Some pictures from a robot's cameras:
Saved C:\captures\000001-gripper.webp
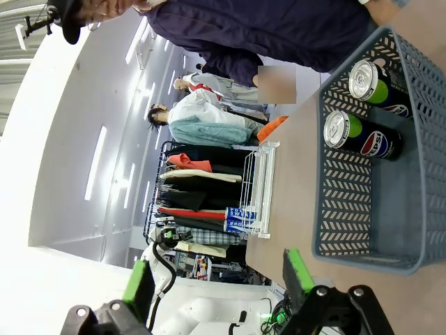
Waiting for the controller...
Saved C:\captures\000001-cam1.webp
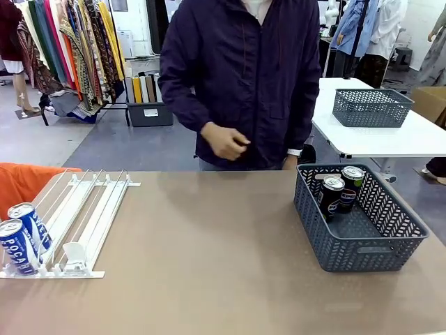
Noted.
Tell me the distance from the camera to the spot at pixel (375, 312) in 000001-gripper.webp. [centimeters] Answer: About 7.9 centimetres
